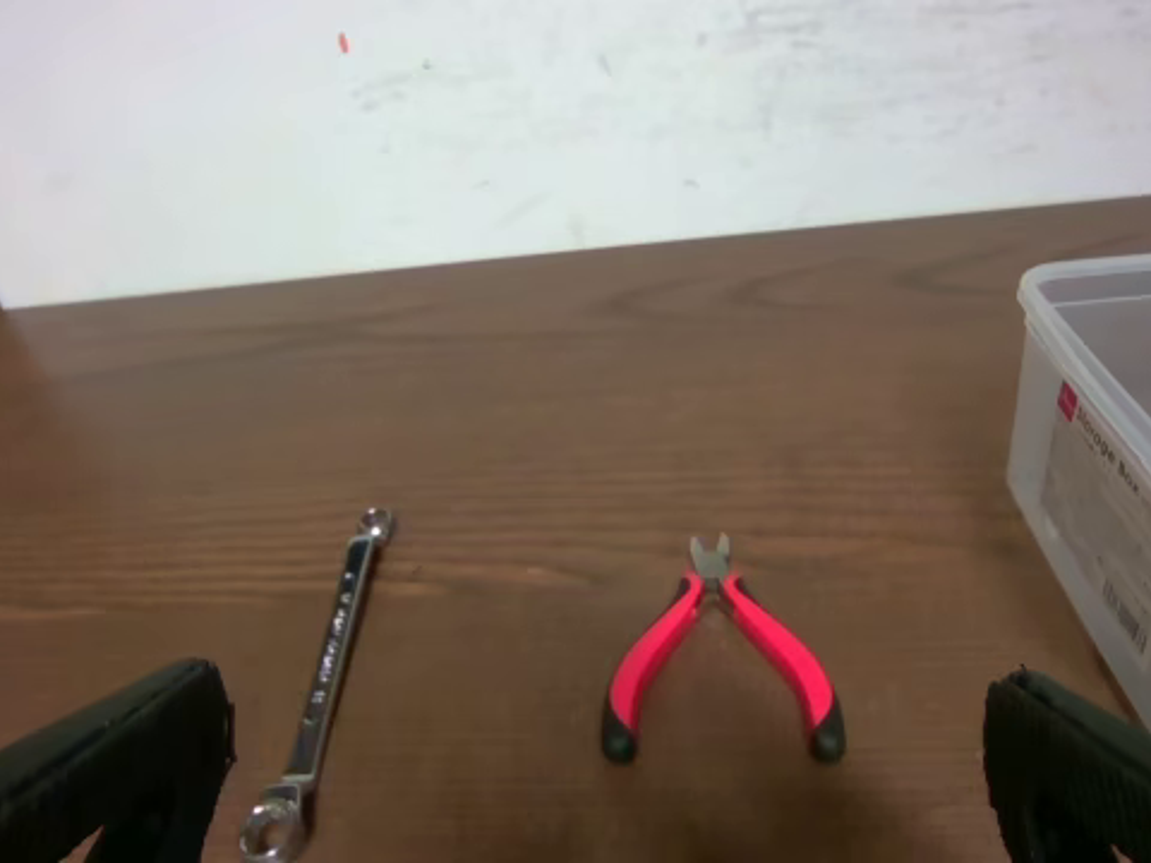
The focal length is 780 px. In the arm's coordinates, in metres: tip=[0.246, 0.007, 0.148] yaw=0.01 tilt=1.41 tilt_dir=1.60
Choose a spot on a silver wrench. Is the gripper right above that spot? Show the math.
Silver wrench: at (276, 828)
Where the gripper would land: below the picture
Offset right in the picture ≈ -0.125 m
Offset up in the picture ≈ 0.071 m
Picture right, in the arm's axes = (cos(yaw), sin(yaw)) = (cos(0.01), sin(0.01)) = (1.000, 0.010)
Picture up, in the arm's axes = (-sin(yaw), cos(yaw)) = (-0.010, 1.000)
Move = offset right × picture right + offset up × picture up = -0.125 × (1.000, 0.010) + 0.071 × (-0.010, 1.000) = (-0.126, 0.070) m
Goal = tip + move = (0.246, 0.007) + (-0.126, 0.070) = (0.120, 0.077) m
Length of the move = √((-0.126)² + 0.070²) = 0.144 m
Lined up (within 0.02 m)? 0.144 ≥ 0.02, so no
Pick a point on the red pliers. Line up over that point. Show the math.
Red pliers: at (708, 583)
Where the gripper would land: below the picture
Offset right in the picture ≈ 0.023 m
Offset up in the picture ≈ 0.159 m
Picture right, in the arm's axes = (cos(yaw), sin(yaw)) = (cos(0.01), sin(0.01)) = (1.000, 0.010)
Picture up, in the arm's axes = (-sin(yaw), cos(yaw)) = (-0.010, 1.000)
Move = offset right × picture right + offset up × picture up = 0.023 × (1.000, 0.010) + 0.159 × (-0.010, 1.000) = (0.021, 0.159) m
Goal = tip + move = (0.246, 0.007) + (0.021, 0.159) = (0.267, 0.166) m
Length of the move = √(0.021² + 0.159²) = 0.160 m
Lined up already (within 0.02 m)? 0.160 ≥ 0.02, so no
